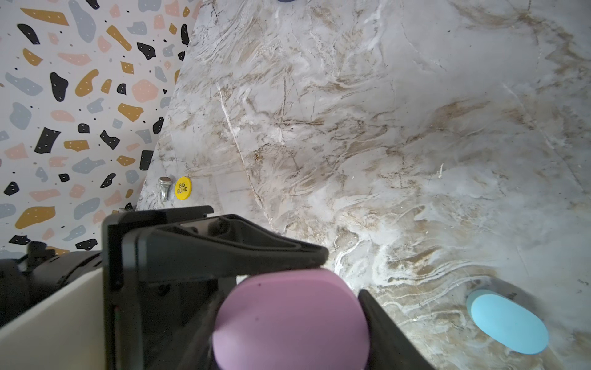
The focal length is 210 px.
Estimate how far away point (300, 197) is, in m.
0.350
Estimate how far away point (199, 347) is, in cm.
6.9
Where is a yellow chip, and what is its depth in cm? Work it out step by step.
Position in the image: (183, 187)
Endpoints: (183, 176), (183, 199)
Size in pixels = 199 - 176 = 23 px
Physical size ≈ 5.0 cm
Depth = focal length · physical size / size in pixels = 210 · 5.0 / 23 = 45.7 cm
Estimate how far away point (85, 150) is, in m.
0.492
